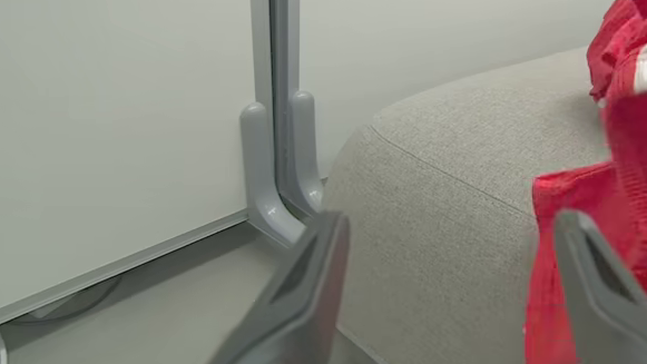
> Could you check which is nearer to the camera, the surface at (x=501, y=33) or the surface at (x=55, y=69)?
The surface at (x=55, y=69)
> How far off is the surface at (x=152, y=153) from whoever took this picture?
735 mm
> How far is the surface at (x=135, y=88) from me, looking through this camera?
686 mm
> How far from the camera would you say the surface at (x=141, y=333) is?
773 mm
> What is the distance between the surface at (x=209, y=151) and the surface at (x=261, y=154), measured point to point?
77 mm
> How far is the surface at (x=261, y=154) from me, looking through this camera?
834 mm
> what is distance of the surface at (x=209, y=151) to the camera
786 mm
